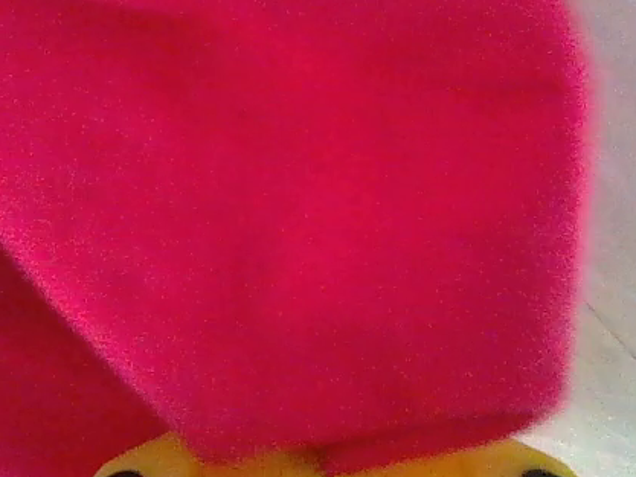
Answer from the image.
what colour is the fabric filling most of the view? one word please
red
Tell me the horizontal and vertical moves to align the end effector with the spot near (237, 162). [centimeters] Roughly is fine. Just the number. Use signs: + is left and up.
(1, 4)
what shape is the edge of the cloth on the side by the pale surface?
it's mostly straight with a rounded corner at the bottom.
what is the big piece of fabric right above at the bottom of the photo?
it's right above the yellow gripper fingers.
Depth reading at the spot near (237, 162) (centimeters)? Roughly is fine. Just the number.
7
